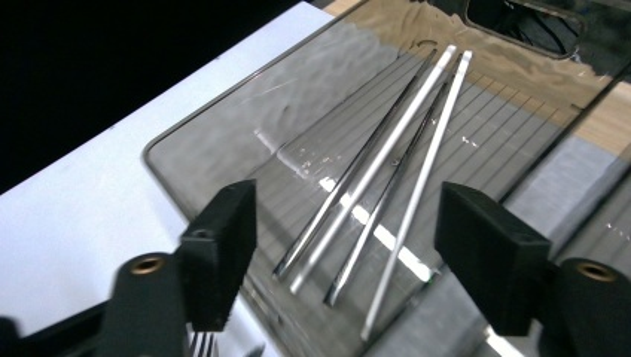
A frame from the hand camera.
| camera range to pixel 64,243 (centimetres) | 24.7 |
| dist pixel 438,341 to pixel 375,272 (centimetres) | 4.9 |
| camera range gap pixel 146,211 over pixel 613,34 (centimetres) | 5.6 |
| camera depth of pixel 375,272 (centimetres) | 19.9 |
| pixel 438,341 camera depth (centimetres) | 17.3 |
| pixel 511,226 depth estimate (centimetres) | 7.1 |
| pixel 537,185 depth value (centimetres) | 21.1 |
